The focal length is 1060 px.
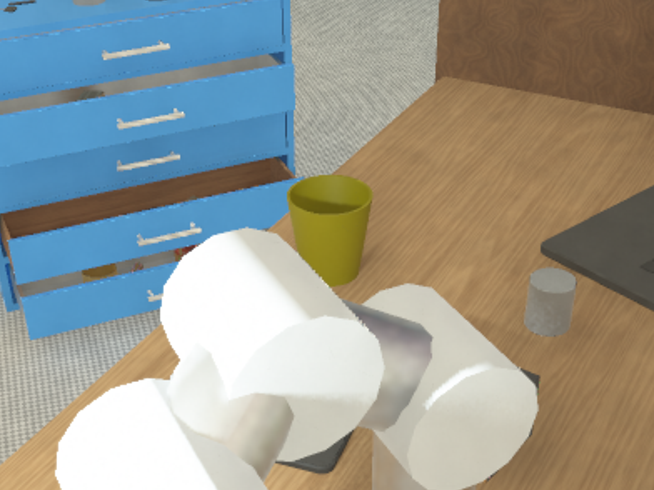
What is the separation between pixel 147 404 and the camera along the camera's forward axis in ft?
1.564

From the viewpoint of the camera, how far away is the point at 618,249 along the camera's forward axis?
108.6cm

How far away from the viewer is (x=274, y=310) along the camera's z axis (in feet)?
1.584

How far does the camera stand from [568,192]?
121.5 centimetres

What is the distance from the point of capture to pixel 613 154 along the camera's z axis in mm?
1296

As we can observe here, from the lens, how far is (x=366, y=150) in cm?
131.1

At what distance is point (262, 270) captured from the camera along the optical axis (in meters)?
0.512

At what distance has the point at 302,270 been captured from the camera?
0.522 meters
